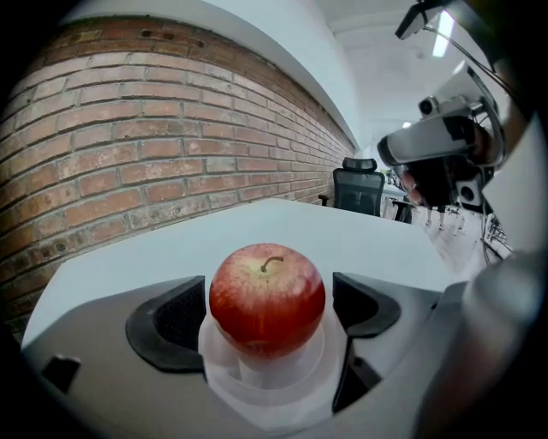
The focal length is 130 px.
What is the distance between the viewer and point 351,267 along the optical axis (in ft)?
0.549

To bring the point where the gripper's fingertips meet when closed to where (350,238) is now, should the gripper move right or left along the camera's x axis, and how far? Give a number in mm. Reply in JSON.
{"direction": "right", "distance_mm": 151}

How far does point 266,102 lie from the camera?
1.511 feet

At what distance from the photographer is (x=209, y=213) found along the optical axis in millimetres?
398

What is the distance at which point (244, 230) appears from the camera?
293 millimetres

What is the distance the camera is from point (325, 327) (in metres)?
0.095

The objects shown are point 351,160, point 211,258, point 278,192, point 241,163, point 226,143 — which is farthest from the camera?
point 351,160

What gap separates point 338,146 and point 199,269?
1790mm

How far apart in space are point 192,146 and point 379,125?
349.0 centimetres

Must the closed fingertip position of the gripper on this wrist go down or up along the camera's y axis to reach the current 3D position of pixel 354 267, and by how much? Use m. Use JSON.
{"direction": "down", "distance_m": 0.021}

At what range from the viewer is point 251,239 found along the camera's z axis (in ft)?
0.836

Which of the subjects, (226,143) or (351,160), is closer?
(226,143)

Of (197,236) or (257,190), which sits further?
(257,190)

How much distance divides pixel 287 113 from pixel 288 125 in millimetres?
68

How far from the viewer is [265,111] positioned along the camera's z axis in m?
0.469

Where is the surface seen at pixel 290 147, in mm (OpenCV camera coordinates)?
(93, -389, 656)

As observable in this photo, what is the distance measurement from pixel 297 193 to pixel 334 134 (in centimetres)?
99.7

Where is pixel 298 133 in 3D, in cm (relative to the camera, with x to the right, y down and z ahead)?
(14.7, -50.6, 68.7)

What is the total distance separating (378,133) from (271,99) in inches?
122.11

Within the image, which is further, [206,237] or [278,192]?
[278,192]

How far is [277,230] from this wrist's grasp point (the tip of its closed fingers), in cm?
18.2

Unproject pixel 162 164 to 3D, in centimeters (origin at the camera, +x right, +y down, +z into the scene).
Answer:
(-29.1, -14.0, 26.1)

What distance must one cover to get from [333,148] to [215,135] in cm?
130.5

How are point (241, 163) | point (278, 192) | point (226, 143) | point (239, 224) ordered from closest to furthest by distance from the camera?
point (239, 224), point (226, 143), point (241, 163), point (278, 192)

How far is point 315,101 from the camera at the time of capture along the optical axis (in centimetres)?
77.2

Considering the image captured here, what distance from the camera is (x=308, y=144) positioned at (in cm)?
80.4

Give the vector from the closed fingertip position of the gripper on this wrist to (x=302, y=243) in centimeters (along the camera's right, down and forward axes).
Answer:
(4.6, -0.4, 12.5)
